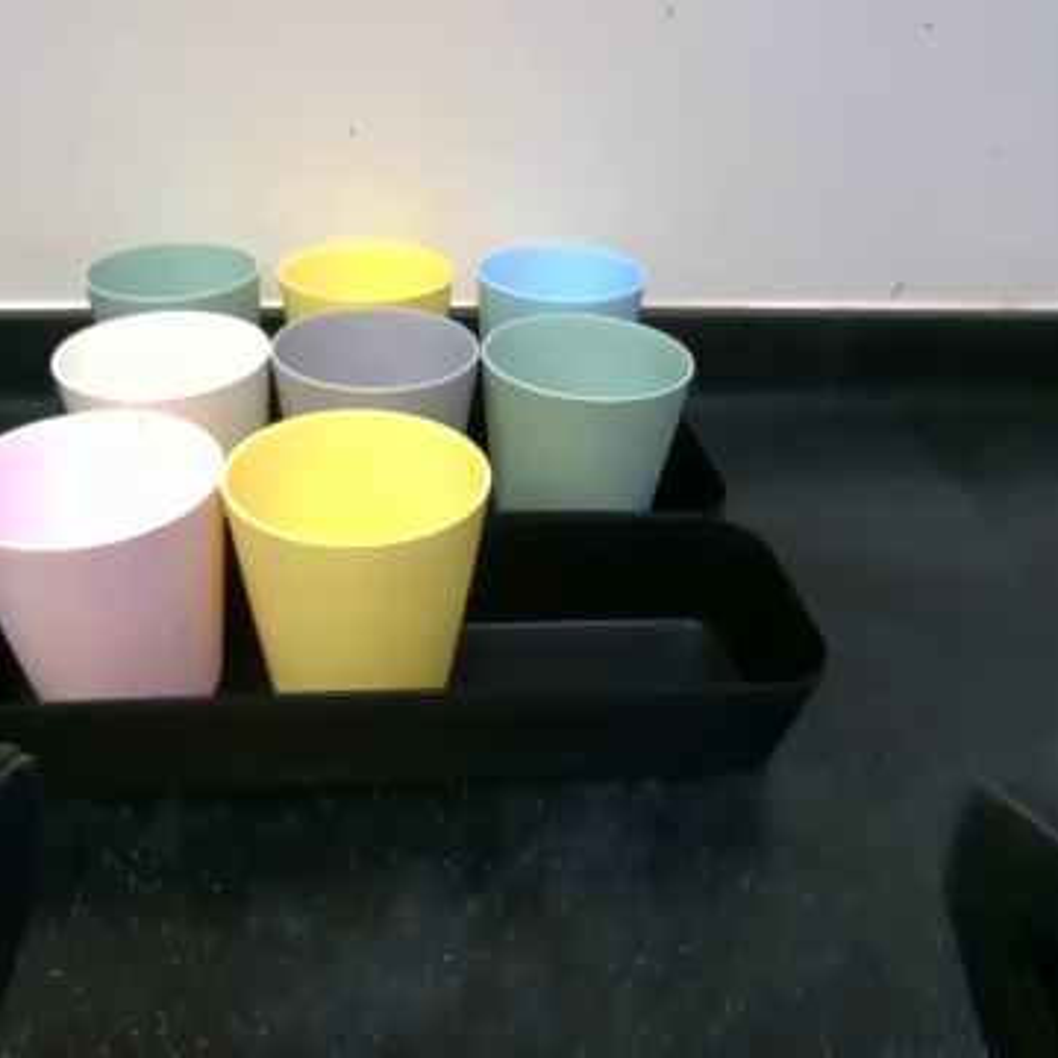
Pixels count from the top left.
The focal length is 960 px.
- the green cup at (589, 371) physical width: 6.6 centimeters.
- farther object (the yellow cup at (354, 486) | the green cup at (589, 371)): The green cup.
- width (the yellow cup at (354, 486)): 6.4 centimeters.
